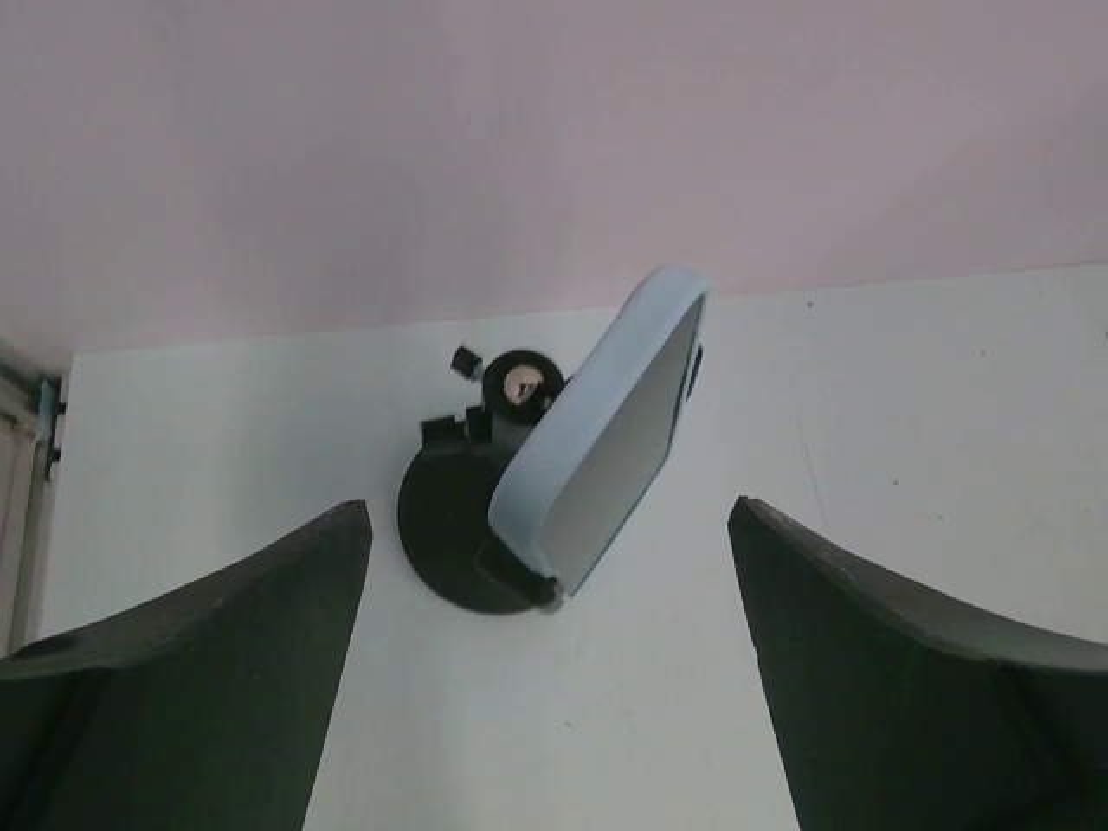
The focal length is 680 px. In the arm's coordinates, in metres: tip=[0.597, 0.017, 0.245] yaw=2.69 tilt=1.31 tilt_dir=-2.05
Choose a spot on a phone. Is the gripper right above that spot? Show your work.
Phone: at (606, 433)
Going straight down, the gripper lands at: (551, 501)
Gap right in the picture ≈ 0.012 m
Gap up in the picture ≈ 0.014 m
Picture right, in the arm's axes = (cos(yaw), sin(yaw)) = (cos(2.69), sin(2.69)) = (-0.900, 0.436)
Picture up, in the arm's axes = (-sin(yaw), cos(yaw)) = (-0.436, -0.900)
Move = gap right * picture right + gap up * picture up = 0.012 * (-0.900, 0.436) + 0.014 * (-0.436, -0.900) = (-0.017, -0.007) m
New position = tip + move = (0.597, 0.017) + (-0.017, -0.007) = (0.580, 0.010) m
Distance to move = sqrt((-0.017)^2 + (-0.007)^2) = 0.018 m
Lined up (within 0.02 m)? 0.018 < 0.02, so yes
